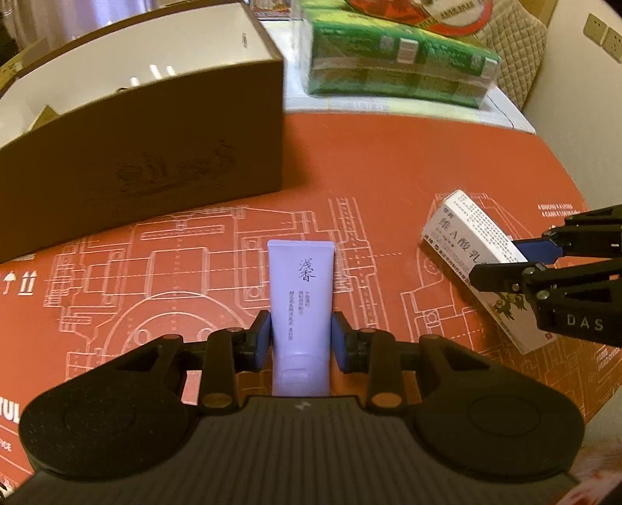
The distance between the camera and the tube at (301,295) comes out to 15.8 cm.
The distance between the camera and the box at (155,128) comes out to 15.1 cm.
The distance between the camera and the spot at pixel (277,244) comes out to 17.8 cm.
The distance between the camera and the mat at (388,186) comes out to 25.2 cm.
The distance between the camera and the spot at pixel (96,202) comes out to 18.1 cm.
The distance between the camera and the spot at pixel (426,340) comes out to 9.2 cm.
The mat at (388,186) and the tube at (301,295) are 14.7 cm apart.
